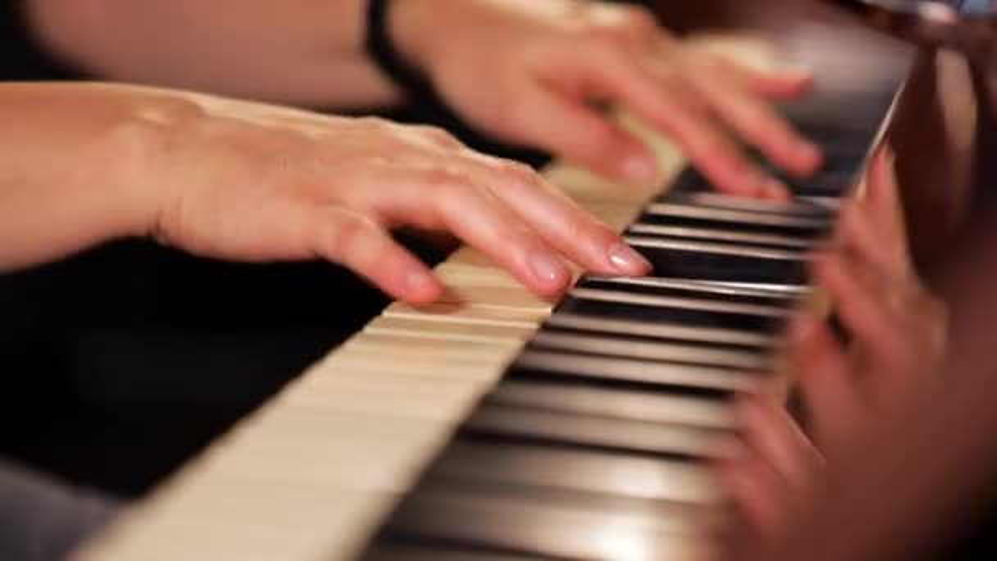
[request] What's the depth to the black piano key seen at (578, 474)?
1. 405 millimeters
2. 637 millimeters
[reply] 2. 637 millimeters
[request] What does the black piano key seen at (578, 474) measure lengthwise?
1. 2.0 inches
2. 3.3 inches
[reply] 2. 3.3 inches
